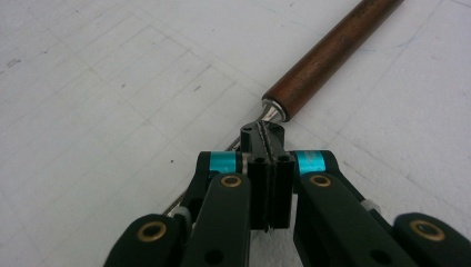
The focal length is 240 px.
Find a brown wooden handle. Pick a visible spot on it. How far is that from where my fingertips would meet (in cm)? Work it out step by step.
Where the fingertips would meet: pixel (254, 147), depth ≈ 11.2 cm
Brown wooden handle: pixel (293, 90), depth ≈ 11.6 cm
Forward = object depth - fingertip depth = 11.6 - 11.2 = 0.4 cm
Right of the fingertips ≈ 1.9 cm
Down from the fingertips ≈ -2.7 cm
Straight-line distance = √(forward² + right² + down²) = √(0.4² + 1.9² + (-2.7)²) = 3.3 cm
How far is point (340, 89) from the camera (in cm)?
12.2
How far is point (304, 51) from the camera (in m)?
0.140
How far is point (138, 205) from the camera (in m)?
0.104
